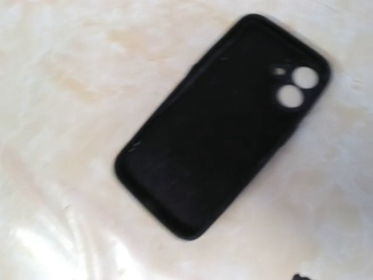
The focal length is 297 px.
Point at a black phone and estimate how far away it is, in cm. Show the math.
Location: (224, 119)
Endpoints: (146, 208), (297, 38)
Apparent span = √((297 − 146)² + (208 − 38)²) = 227 px
Real span ≈ 15.5 cm
Depth = focal length × real span ÷ apparent span = 297 × 15.5 ÷ 227 = 20.3 cm
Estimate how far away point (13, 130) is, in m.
0.225
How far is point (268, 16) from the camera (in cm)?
20.5
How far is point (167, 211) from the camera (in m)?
0.186
